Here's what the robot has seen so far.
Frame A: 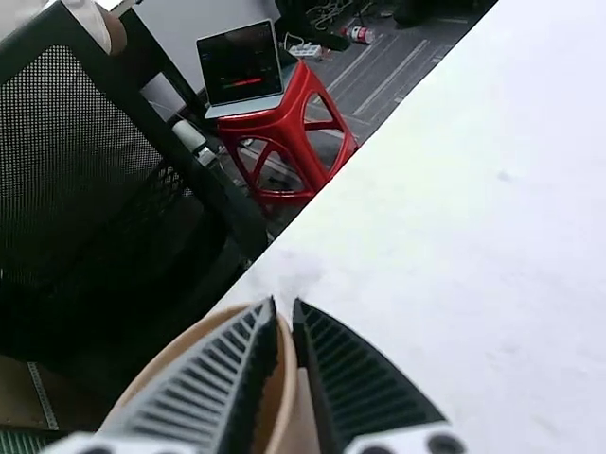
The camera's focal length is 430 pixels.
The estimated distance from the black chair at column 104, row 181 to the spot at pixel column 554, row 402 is 60 cm.
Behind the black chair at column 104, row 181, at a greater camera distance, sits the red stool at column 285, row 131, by 56 cm.
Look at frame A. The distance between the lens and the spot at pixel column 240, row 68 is 119 cm.
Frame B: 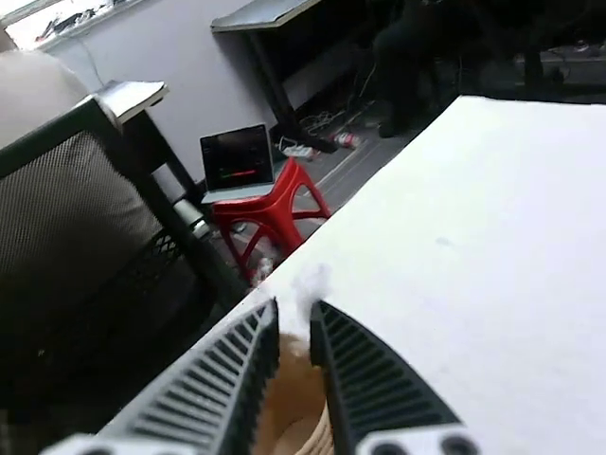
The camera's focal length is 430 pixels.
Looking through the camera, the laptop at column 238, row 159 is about 133 cm away.
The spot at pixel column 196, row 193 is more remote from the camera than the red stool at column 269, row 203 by 66 cm.
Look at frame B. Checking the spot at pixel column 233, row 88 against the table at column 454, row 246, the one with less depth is the table at column 454, row 246.
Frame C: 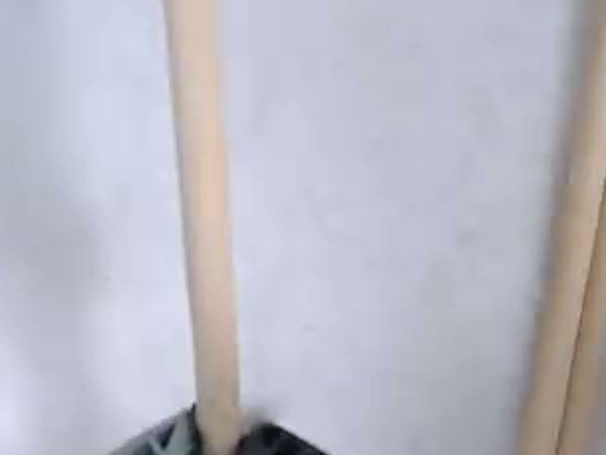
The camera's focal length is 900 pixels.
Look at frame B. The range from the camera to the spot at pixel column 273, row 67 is 217 cm.
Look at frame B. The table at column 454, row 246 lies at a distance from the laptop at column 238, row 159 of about 96 cm.
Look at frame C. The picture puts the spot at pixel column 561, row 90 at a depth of 16 cm.
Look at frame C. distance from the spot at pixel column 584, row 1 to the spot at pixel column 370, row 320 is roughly 7 cm
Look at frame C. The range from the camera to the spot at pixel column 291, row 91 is 16 cm.
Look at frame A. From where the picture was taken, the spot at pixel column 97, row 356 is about 75 cm away.
